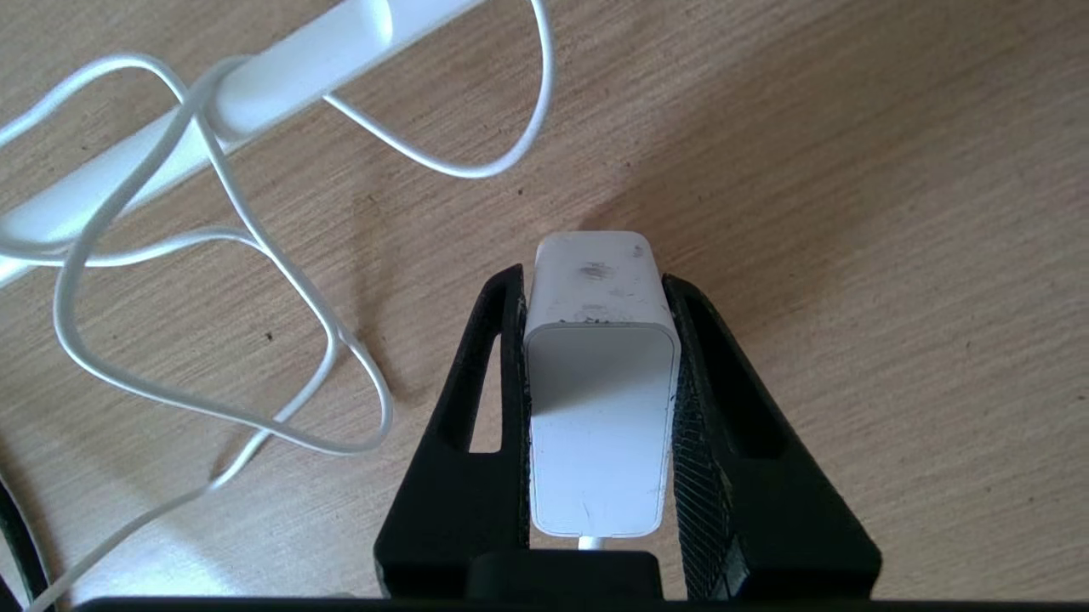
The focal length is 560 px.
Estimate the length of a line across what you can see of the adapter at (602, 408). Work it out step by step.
Real size ≈ 7.0 cm
Endpoints: (602, 231), (602, 536)
Size in pixels = 536 - 231 = 305 px
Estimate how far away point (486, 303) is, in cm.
11.8
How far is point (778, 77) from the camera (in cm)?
13.0
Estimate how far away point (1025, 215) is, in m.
0.131
